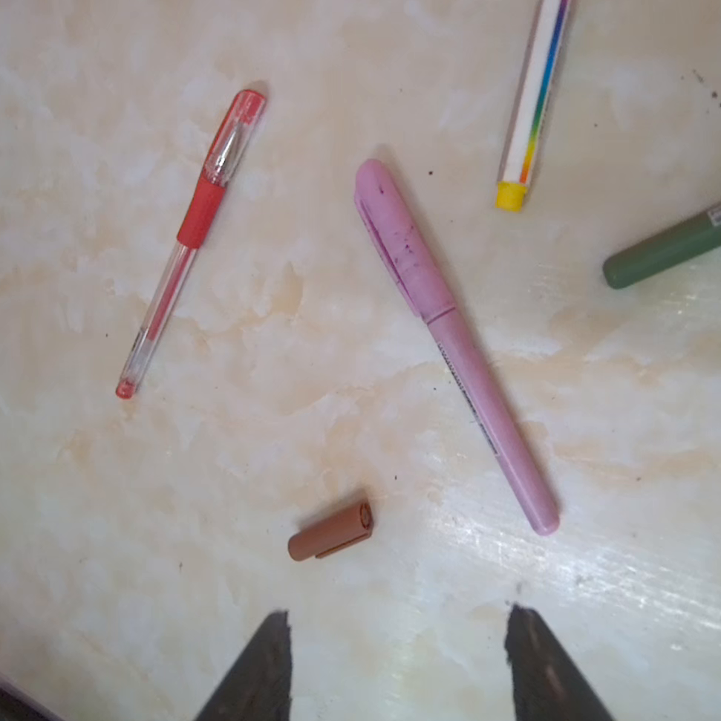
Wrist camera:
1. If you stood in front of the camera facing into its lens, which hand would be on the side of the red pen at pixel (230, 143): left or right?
right
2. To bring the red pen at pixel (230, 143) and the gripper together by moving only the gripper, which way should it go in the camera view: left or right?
left
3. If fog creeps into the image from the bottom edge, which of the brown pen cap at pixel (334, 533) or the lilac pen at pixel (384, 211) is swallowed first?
the brown pen cap
